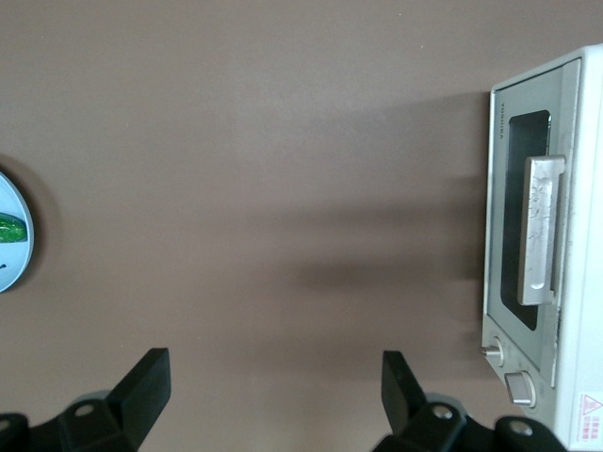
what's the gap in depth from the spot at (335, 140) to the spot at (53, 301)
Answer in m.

0.081

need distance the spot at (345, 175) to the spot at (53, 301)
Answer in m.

0.506

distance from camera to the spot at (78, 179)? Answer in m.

0.536

